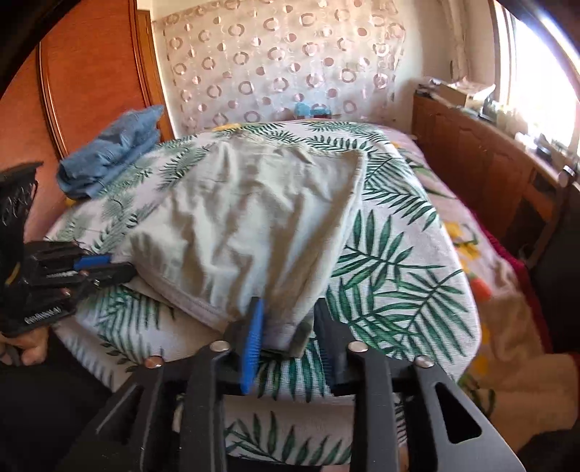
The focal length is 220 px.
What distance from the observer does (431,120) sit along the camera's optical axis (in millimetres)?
1454

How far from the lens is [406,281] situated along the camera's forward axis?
190mm

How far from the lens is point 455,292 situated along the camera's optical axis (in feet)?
0.568

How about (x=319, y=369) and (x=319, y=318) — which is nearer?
(x=319, y=318)

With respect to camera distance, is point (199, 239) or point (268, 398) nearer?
point (268, 398)

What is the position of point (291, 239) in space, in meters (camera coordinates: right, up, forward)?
(0.004, 0.009, 0.184)

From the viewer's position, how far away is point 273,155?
0.286 metres

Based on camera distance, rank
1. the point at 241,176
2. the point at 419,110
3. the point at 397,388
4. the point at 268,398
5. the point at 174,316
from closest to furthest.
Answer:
the point at 397,388 < the point at 268,398 < the point at 174,316 < the point at 241,176 < the point at 419,110

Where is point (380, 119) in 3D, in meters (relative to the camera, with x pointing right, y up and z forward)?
(0.965, 1.337, 1.917)

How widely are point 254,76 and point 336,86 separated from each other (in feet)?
2.689

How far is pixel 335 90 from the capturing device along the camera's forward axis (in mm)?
1796

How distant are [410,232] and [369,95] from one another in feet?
7.430

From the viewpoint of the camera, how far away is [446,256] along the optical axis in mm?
202

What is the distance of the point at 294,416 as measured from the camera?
143mm

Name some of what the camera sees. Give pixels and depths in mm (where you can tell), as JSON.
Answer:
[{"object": "patterned curtain", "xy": [283, 65], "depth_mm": 1664}, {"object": "wooden headboard", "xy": [91, 80]}]

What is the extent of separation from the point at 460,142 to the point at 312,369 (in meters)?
1.781

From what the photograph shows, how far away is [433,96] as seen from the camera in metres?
1.337

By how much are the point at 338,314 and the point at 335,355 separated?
10.4 centimetres
